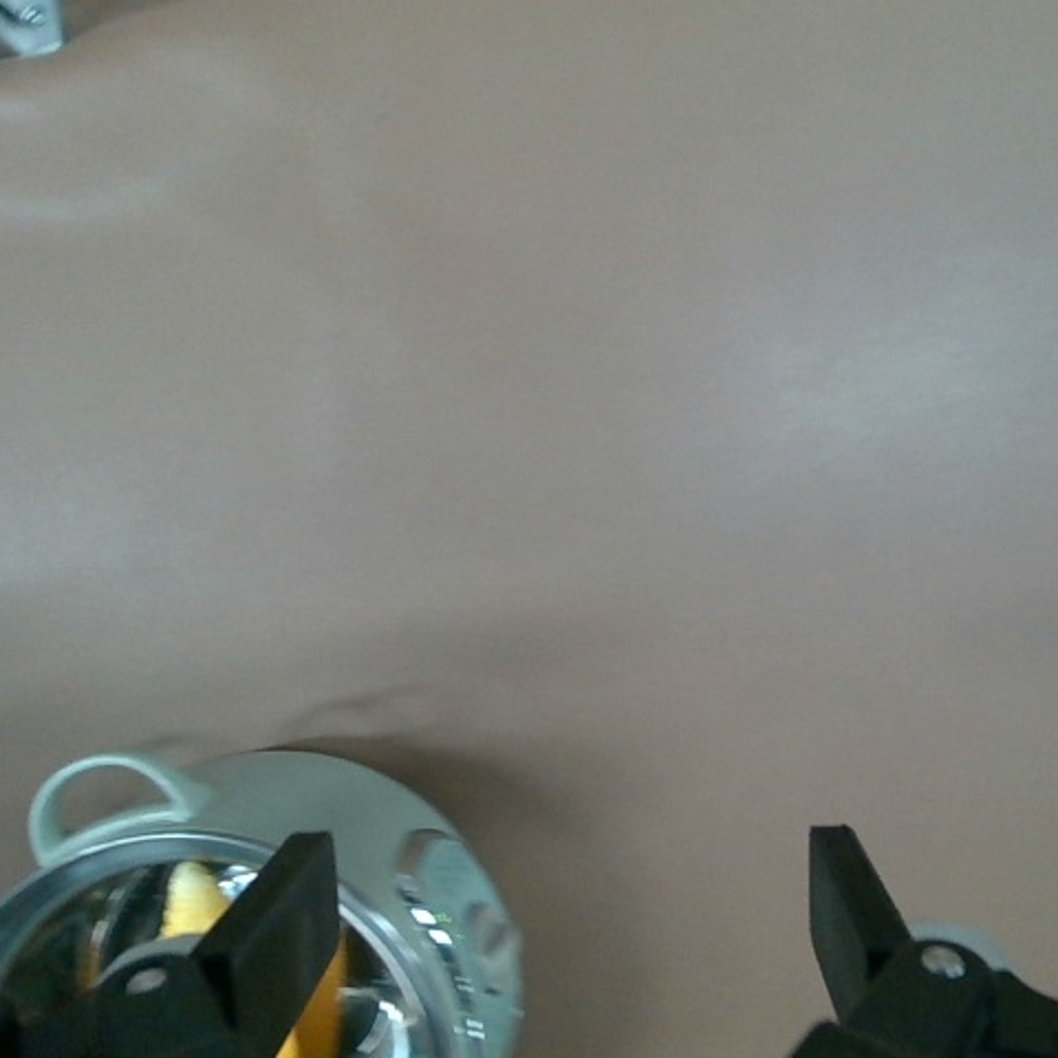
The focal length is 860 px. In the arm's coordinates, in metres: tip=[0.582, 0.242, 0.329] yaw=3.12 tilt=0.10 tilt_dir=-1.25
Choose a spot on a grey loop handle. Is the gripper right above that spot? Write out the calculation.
Grey loop handle: pixel (51, 843)
Going straight down, the gripper lands at: (628, 623)
Error right in the picture ≈ -0.255 m
Error up in the picture ≈ -0.082 m
Picture right, in the arm's axes = (cos(yaw), sin(yaw)) = (cos(3.12), sin(3.12)) = (-1.000, 0.022)
Picture up, in the arm's axes = (-sin(yaw), cos(yaw)) = (-0.022, -1.000)
Move = error right × picture right + error up × picture up = -0.255 × (-1.000, 0.022) + (-0.082) × (-0.022, -1.000) = (0.257, 0.076) m
Target = tip + move = (0.582, 0.242) + (0.257, 0.076) = (0.839, 0.318) m
Distance to move = √(0.257² + 0.076²) = 0.268 m
Lined up (within 0.02 m)? 0.268 ≥ 0.02, so no
